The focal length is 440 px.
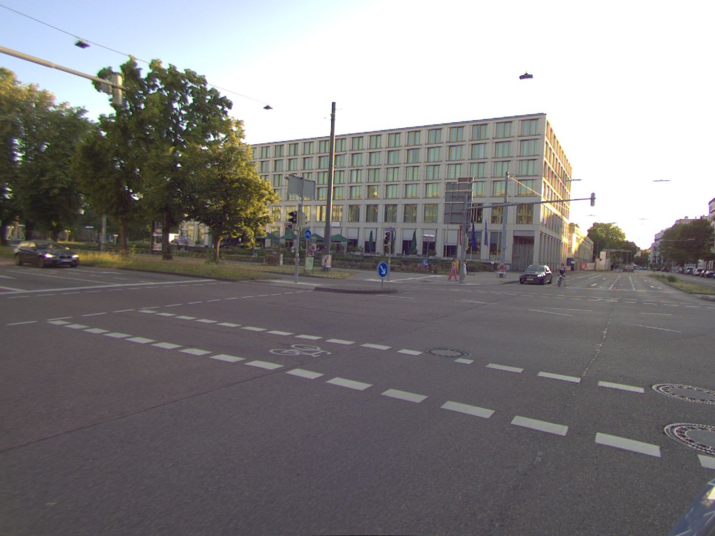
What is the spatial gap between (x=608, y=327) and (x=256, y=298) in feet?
32.0

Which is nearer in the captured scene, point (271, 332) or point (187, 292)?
point (271, 332)

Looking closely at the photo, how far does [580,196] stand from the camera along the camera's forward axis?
2737cm

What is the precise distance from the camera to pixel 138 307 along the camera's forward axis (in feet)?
36.8

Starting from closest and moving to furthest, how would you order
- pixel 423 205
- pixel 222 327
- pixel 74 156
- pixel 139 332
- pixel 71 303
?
pixel 139 332
pixel 222 327
pixel 71 303
pixel 74 156
pixel 423 205

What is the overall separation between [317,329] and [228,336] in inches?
67.9

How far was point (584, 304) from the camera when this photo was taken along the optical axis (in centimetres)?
1544

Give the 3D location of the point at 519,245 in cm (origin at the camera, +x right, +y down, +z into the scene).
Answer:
(2452, -329, 6643)

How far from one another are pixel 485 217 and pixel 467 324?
205 ft

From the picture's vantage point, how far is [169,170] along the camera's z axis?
3577 cm

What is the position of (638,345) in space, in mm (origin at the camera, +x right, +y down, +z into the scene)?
(5130, 1351, 8010)

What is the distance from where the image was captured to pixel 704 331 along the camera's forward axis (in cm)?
994

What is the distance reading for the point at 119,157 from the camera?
4321cm

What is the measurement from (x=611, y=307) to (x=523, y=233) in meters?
54.2

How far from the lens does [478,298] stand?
52.9 ft

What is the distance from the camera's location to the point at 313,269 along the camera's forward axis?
1305 inches

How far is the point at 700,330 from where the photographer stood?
32.7ft

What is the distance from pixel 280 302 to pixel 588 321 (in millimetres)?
8209

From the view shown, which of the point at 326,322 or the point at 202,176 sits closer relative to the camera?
the point at 326,322

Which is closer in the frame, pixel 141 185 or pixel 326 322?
pixel 326 322

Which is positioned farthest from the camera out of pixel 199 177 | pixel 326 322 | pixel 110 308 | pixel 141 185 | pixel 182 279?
pixel 141 185

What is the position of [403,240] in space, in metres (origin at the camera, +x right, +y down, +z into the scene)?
(8.07, -4.55, 76.34)

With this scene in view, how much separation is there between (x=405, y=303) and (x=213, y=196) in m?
26.1
